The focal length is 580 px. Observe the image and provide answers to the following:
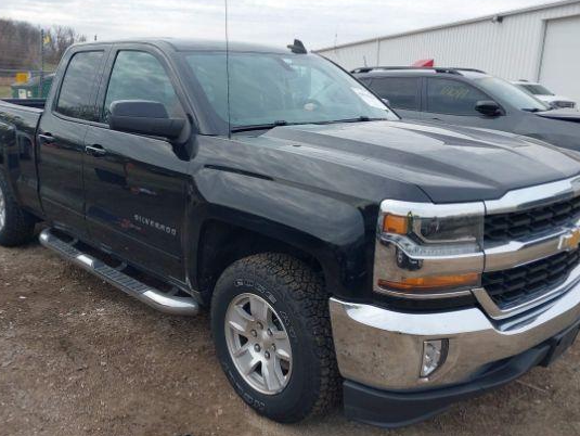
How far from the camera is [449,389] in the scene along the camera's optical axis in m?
2.41

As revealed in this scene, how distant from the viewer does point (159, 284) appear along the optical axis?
14.1 feet

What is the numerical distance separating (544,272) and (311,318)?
1087 millimetres

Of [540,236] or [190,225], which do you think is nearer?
[540,236]

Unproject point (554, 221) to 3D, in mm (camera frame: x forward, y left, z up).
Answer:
(2671, -1192, -17)

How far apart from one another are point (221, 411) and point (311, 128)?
1.59 metres

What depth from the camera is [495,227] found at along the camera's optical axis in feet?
7.74

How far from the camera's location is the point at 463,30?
71.7ft

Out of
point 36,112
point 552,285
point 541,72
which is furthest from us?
point 541,72

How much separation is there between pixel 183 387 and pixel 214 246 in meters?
0.83

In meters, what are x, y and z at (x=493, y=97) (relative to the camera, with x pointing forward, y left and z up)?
(7.38, -2.55, 1.51)

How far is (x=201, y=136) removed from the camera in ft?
10.1

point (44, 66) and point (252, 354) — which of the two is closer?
point (252, 354)

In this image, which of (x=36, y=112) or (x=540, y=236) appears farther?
(x=36, y=112)

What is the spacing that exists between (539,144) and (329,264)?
5.36 ft

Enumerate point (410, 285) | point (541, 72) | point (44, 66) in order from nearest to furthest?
point (410, 285) → point (541, 72) → point (44, 66)

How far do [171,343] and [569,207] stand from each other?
2.42 m

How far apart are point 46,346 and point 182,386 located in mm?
1020

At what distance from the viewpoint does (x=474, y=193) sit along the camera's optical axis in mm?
2312

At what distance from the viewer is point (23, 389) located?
3.12 meters

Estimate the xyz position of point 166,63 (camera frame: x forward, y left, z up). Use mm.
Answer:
(3405, 730, 912)

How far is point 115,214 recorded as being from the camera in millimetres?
3688

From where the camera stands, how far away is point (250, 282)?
2.73m
